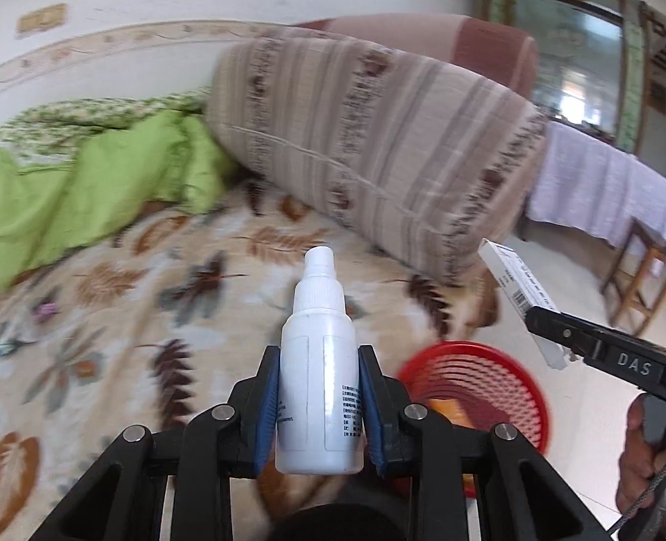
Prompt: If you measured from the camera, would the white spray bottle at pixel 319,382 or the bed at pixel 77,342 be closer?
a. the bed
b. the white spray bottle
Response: b

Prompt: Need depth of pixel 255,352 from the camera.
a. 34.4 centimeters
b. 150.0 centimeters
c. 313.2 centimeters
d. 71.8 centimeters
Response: a

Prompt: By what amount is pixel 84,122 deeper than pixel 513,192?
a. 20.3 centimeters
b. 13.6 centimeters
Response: a

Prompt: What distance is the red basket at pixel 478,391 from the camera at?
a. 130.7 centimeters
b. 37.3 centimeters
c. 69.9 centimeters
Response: b

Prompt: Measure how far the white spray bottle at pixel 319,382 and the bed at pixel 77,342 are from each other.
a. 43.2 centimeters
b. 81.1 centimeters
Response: a

